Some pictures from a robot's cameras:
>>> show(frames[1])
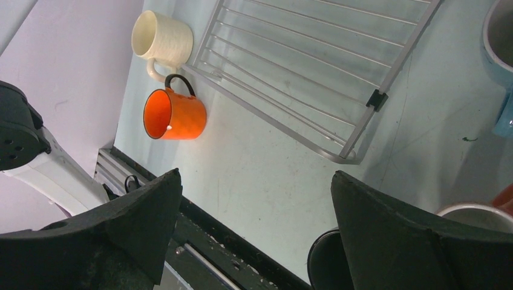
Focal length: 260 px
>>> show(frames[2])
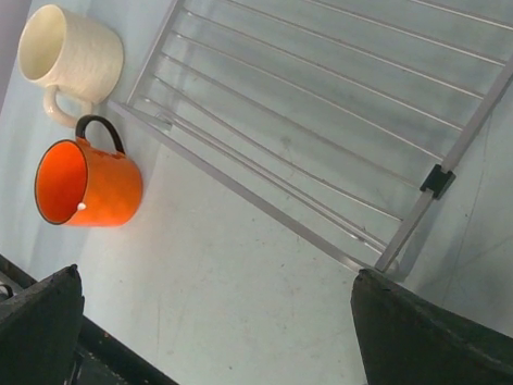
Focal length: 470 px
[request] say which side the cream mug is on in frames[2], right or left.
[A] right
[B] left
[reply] [B] left
